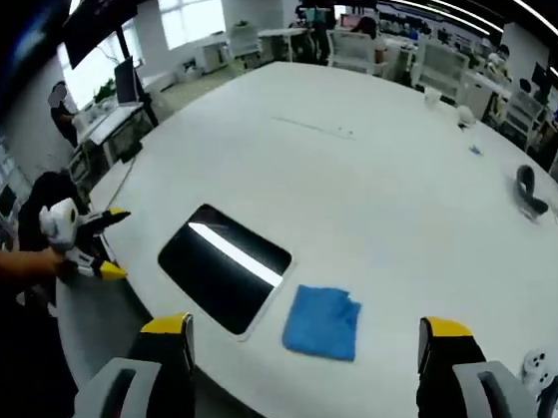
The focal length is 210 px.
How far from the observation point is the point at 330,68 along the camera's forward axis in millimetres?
916

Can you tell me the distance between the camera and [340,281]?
0.973 ft

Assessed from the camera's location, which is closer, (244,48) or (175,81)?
(244,48)

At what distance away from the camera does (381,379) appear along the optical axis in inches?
7.71

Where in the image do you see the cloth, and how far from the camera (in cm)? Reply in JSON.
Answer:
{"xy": [320, 321], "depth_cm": 24.9}

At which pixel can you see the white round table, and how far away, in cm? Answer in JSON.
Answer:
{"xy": [384, 201], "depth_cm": 37.5}

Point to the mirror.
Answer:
[225,268]

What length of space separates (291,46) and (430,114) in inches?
155.06

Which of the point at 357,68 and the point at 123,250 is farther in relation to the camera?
the point at 357,68

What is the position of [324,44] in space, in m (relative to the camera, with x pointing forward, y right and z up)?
(2.999, 0.771, 3.136)

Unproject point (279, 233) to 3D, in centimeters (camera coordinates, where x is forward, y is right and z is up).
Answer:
(36.0, 0.2, -4.3)

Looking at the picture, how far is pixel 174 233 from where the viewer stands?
0.390 metres

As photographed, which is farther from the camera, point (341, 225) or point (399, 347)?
point (341, 225)

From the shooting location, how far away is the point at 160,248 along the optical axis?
0.374 meters

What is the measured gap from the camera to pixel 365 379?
0.661ft

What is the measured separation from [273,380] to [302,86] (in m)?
0.922

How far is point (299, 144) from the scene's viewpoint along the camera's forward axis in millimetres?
504

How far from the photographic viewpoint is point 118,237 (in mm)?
408

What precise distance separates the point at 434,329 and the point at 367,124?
1.953 feet

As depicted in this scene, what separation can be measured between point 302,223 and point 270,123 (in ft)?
1.190
